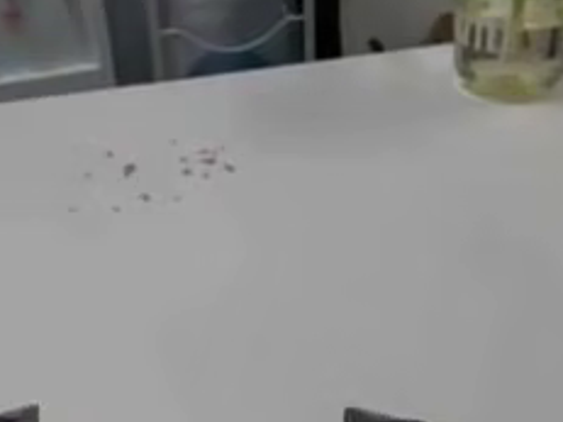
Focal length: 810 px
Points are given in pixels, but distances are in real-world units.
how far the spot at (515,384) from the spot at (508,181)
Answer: Roughly 7.0 in.
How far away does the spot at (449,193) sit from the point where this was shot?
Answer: Roughly 20.2 in.
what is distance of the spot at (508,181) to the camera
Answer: Roughly 20.5 in.
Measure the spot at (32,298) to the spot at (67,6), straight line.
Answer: Roughly 51.0 in.
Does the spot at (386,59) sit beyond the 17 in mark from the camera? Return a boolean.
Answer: True
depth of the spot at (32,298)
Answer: Roughly 17.0 in.
